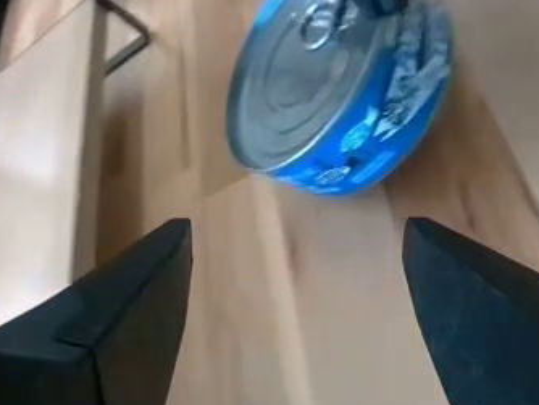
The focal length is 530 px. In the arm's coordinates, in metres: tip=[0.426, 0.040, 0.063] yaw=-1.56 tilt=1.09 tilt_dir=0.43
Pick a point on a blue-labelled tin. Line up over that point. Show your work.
Blue-labelled tin: at (341, 78)
Spot straight below the gripper: (440, 323)
Error right in the image ≈ 0.002 m
Error up in the image ≈ 0.063 m
Image right, in the arm's axes = (cos(yaw), sin(yaw)) = (cos(-1.56), sin(-1.56)) = (0.011, -1.000)
Image up, in the arm's axes = (-sin(yaw), cos(yaw)) = (1.000, 0.011)
Move = error right * image right + error up * image up = 0.002 * (0.011, -1.000) + 0.063 * (1.000, 0.011) = (0.063, -0.001) m
Goal = tip + move = (0.426, 0.040) + (0.063, -0.001) = (0.489, 0.039) m
Length of the move = sqrt(0.063^2 + (-0.001)^2) = 0.063 m
Lined up before moving (within 0.02 m)? 0.063 >= 0.02, so no
